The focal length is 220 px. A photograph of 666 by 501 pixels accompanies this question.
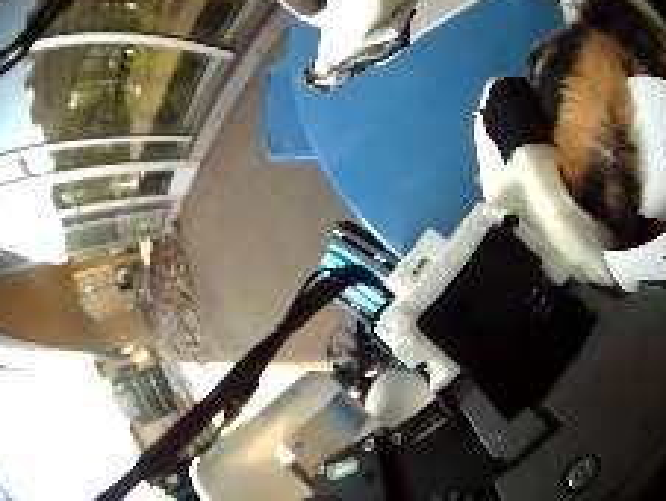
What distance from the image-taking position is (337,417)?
207 millimetres

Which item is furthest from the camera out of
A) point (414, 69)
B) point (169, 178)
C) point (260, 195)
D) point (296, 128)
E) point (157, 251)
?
point (157, 251)

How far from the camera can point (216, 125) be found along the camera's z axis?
73.59 inches

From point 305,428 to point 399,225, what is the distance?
1.008 ft

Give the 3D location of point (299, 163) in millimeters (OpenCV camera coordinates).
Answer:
(-228, -597, 1454)

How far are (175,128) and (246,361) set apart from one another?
2.582m

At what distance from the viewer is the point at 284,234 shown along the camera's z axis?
171.9 cm

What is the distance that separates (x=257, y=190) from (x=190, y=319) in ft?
12.837

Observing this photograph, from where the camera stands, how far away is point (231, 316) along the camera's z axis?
2778mm

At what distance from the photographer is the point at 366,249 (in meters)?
0.456

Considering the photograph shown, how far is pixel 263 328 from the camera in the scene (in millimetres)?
2297

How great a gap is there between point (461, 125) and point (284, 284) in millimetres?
1788

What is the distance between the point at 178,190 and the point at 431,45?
3395 mm

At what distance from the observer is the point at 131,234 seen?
3.147m

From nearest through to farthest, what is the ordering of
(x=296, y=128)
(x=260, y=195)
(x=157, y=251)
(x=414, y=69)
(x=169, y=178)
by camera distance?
(x=414, y=69), (x=296, y=128), (x=260, y=195), (x=169, y=178), (x=157, y=251)

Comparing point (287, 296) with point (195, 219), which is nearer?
point (287, 296)

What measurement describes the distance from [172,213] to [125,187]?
1091mm

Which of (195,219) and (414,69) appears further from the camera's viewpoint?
(195,219)

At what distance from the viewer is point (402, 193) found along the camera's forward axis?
33.7 cm

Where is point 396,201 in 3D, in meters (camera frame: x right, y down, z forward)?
(0.102, -0.076, 0.347)

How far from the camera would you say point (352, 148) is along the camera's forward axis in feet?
1.207

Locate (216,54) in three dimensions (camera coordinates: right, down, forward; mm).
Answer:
(-857, -1485, 1165)

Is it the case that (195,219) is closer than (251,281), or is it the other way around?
(251,281)
